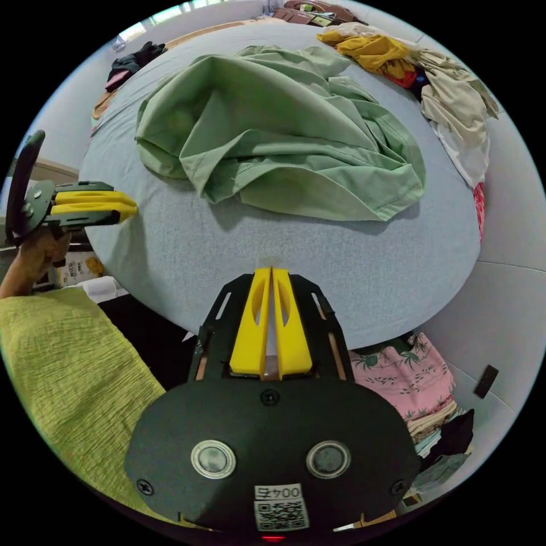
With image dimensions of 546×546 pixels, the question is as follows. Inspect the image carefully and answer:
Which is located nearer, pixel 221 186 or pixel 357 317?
pixel 221 186

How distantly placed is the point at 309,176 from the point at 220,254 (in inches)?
6.48

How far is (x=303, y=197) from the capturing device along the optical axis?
20.2 cm

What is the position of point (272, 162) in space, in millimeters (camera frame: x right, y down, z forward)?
(-2, -171, 202)

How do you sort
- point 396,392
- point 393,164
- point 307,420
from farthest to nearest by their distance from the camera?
point 396,392, point 393,164, point 307,420

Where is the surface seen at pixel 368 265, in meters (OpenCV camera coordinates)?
(0.153, -0.021, 0.234)

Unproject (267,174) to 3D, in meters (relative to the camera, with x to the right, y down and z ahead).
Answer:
(-0.008, -0.136, 0.185)

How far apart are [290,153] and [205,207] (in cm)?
15.1

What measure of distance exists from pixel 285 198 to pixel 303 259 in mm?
91

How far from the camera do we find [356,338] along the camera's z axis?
0.827 feet

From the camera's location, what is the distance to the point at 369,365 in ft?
2.724

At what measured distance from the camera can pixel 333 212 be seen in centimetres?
21.4

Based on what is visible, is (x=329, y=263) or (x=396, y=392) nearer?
(x=329, y=263)

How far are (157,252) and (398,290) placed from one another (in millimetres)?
430

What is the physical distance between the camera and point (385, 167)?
0.185m

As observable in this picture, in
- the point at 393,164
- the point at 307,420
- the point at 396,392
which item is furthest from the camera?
the point at 396,392

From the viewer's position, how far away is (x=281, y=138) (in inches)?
7.35

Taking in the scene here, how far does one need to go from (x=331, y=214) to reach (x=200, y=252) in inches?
8.12

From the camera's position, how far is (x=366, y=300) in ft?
0.794

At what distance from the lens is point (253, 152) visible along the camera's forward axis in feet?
0.630

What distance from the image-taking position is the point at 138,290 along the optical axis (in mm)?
237

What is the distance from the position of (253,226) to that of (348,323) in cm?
21.9

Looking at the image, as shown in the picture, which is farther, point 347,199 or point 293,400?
point 347,199
